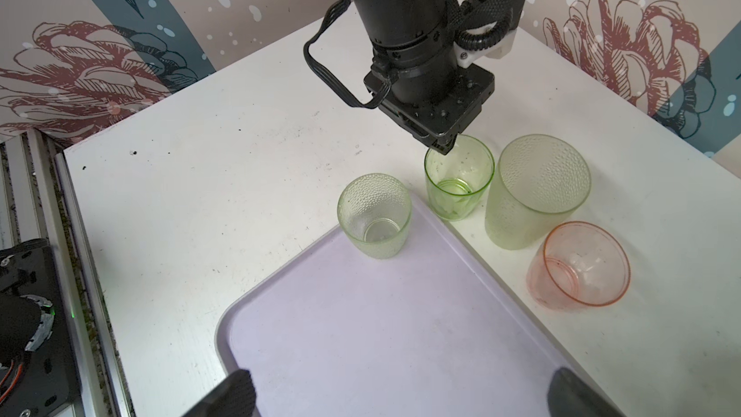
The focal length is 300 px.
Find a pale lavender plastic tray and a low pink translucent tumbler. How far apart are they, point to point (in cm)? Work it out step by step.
Pale lavender plastic tray: at (401, 365), depth ≈ 30.5 cm
Low pink translucent tumbler: at (579, 270), depth ≈ 32.8 cm
Offset across the image ≈ 21.3 cm
Depth offset = 32.8 - 30.5 = 2.3 cm
Straight-line distance = √(offset across the image² + depth offset²) = √(21.3² + 2.3²) = 21.4 cm
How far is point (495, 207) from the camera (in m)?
0.296
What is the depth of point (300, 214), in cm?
38.5
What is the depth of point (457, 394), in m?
0.293
